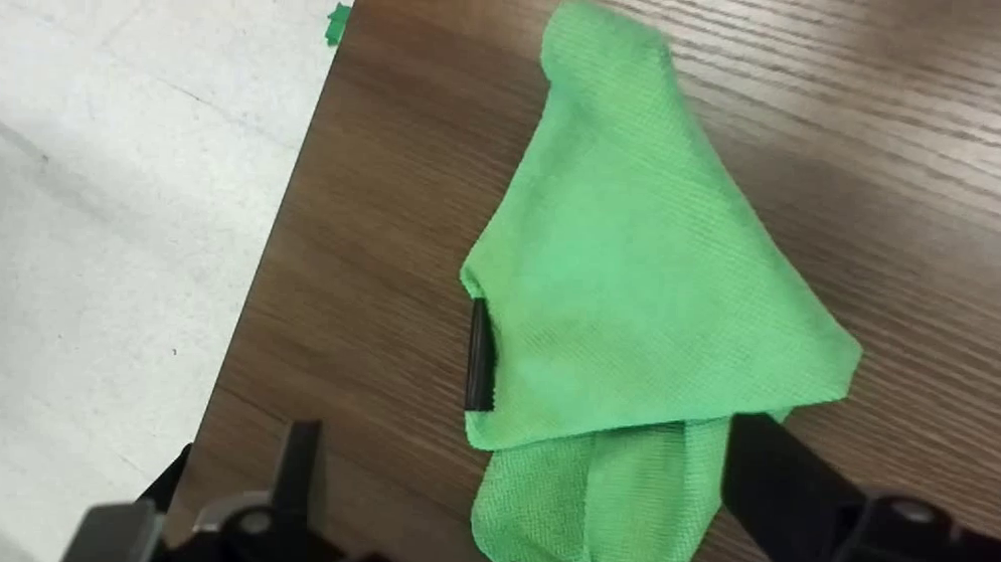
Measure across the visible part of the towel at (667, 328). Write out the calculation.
Real span ≈ 15.0 cm
Opposite edges: (466, 258), (848, 391)
Span in pixels = √((848 - 466)² + (391 - 258)²) = 404 px
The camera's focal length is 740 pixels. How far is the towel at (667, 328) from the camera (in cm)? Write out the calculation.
Distance = focal length × real span / span in pixels = 740 × 15.0 / 404 = 27.5 cm
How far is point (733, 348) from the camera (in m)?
0.261
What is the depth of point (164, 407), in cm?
124.2
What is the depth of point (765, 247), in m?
0.254
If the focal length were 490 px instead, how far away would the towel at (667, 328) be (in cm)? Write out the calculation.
Distance = focal length × real span / span in pixels = 490 × 15.0 / 404 = 18.2 cm
